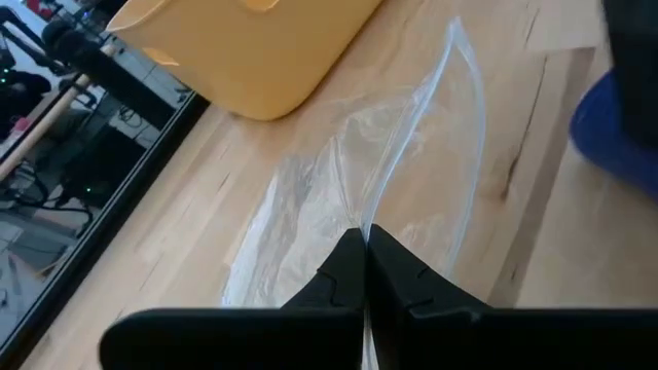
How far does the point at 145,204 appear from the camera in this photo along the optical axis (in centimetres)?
34.8

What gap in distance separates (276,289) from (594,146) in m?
0.168

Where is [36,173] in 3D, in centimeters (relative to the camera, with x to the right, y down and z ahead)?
(-176.5, -8.9, 196.9)

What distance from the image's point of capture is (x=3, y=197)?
6.436ft

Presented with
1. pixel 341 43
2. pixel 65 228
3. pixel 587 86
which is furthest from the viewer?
pixel 65 228

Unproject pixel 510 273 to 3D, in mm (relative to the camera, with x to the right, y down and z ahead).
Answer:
(73, 35, 135)

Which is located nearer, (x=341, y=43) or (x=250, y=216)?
(x=250, y=216)

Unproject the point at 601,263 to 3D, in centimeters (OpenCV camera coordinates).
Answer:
(9.9, 2.8, 12.1)

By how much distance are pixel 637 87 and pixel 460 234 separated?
0.083m

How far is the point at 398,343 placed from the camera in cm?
6.5

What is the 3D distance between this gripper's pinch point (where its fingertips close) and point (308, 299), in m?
0.050

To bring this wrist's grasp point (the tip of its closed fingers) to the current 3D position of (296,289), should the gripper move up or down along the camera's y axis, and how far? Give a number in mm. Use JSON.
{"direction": "down", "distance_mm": 37}

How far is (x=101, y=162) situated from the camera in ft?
6.964

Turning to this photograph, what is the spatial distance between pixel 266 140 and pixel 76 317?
0.238 meters

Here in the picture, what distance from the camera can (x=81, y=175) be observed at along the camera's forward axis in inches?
80.98

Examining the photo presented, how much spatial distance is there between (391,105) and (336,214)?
0.278 ft

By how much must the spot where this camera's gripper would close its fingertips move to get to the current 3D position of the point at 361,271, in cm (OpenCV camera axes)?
(-0.4, -0.1, -3.6)

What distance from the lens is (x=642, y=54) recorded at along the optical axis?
0.299 feet

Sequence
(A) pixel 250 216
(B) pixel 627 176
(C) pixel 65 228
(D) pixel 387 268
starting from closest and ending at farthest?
(D) pixel 387 268 → (B) pixel 627 176 → (A) pixel 250 216 → (C) pixel 65 228

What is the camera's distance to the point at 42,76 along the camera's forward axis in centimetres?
197.1

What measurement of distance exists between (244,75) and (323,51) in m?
0.067

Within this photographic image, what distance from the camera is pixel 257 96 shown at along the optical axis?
10.38 inches

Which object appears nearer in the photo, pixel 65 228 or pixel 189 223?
pixel 189 223

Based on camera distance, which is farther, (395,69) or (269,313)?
(395,69)

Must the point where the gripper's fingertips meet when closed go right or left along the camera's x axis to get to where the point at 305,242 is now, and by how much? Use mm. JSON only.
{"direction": "left", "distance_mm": 26}

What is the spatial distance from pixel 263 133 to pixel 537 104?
20.9 cm

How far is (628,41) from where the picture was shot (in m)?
0.094
